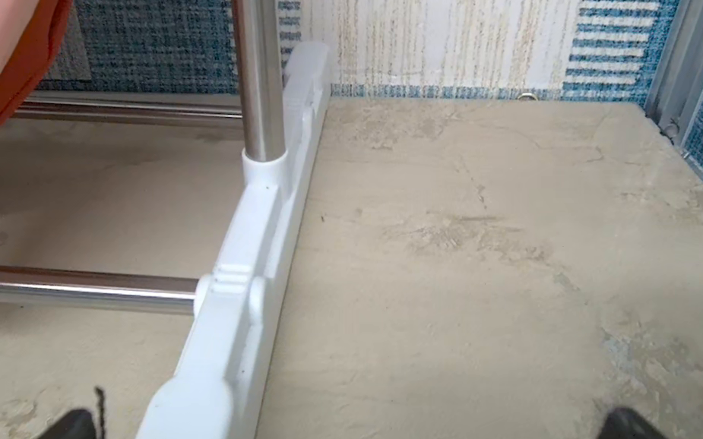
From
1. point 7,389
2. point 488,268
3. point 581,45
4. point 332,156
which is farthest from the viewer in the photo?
point 581,45

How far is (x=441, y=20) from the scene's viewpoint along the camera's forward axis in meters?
0.462

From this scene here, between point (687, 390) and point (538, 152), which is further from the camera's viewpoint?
point (538, 152)

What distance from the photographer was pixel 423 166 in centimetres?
40.2

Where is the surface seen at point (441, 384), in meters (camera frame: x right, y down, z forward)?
(0.045, 0.074, 0.264)

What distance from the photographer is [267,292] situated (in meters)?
0.258

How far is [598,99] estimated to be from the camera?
1.645 feet

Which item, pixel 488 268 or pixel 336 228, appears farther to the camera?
pixel 336 228

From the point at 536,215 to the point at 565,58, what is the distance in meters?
0.198

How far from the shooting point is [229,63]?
490 mm

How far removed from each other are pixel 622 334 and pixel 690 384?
3.6 centimetres

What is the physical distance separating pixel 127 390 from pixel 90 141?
23.8 cm

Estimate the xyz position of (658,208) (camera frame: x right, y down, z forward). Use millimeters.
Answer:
(222, -10, 371)

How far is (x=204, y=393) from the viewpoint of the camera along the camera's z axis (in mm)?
207

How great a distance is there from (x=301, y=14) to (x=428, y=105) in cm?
14.3

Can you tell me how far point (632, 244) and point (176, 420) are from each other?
11.52 inches

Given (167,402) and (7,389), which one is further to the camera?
(7,389)

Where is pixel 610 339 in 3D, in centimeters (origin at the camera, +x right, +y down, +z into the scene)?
(14.0, 5.9, 28.7)

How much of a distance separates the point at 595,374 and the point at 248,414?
17.3 cm

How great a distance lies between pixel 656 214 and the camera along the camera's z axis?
0.365m

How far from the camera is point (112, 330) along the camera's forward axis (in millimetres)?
282

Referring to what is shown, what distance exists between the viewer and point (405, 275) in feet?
1.039

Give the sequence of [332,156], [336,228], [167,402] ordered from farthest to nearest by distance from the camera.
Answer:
[332,156], [336,228], [167,402]
